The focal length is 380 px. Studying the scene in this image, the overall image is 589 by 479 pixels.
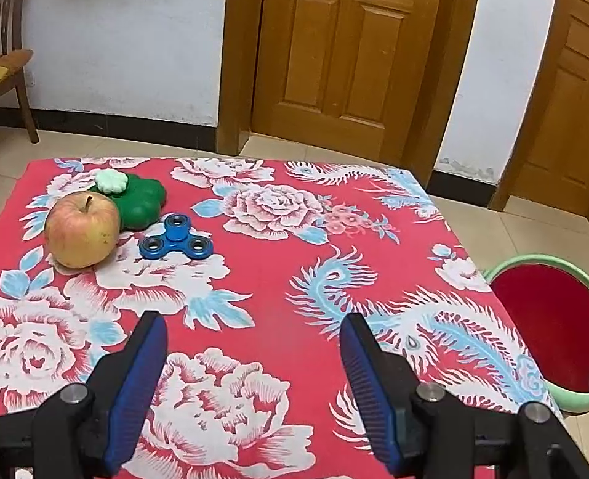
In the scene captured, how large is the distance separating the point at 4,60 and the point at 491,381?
1950mm

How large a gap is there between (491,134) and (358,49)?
70.9cm

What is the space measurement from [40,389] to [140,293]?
0.411 feet

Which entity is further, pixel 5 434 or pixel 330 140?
pixel 330 140

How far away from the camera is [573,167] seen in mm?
1674

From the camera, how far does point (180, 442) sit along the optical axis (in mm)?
219

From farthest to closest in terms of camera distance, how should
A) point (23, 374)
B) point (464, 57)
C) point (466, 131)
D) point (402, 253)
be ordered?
point (466, 131) → point (464, 57) → point (402, 253) → point (23, 374)

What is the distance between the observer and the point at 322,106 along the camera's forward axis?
1758 millimetres

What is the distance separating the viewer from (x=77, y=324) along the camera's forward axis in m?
0.273

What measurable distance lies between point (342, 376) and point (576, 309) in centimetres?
43.4

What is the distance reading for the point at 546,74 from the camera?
1252mm

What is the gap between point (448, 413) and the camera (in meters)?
0.072

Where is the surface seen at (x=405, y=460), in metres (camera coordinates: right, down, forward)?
(0.024, 0.045, 0.067)

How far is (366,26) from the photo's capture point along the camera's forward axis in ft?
4.855

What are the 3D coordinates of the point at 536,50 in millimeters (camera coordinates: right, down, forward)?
(1035, -760, 1199)

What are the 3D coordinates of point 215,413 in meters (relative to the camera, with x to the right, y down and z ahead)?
(-0.052, 0.122, 0.241)

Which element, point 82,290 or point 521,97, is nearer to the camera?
point 82,290

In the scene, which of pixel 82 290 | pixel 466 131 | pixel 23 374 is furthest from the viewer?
pixel 466 131

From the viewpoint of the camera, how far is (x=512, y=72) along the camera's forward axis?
50.46 inches

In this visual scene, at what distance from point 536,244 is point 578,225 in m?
0.572

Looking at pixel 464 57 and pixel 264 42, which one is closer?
pixel 464 57

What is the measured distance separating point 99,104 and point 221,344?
1.733m

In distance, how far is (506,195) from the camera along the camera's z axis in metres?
1.626
